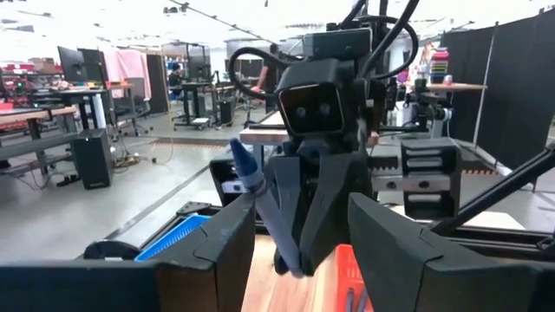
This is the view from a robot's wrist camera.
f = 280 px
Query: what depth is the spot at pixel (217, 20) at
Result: That's 4794 millimeters.
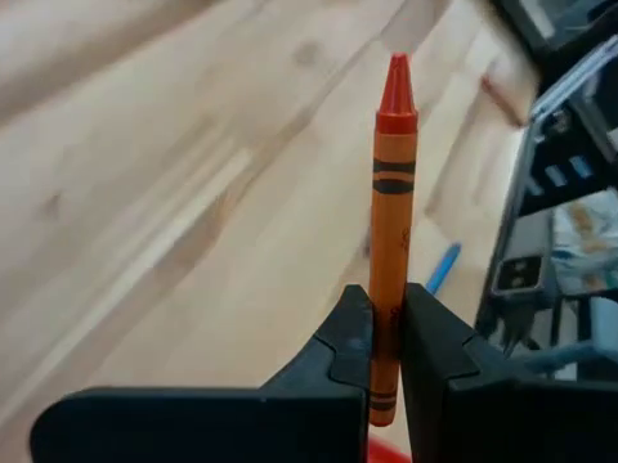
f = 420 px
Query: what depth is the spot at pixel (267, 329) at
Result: That's 240 millimeters.
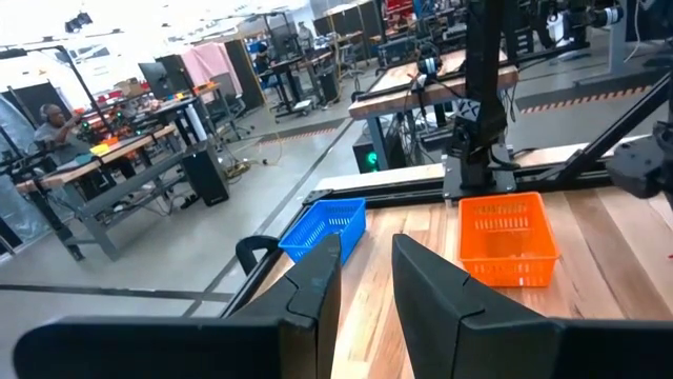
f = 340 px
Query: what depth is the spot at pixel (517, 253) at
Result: That's 483 millimeters.
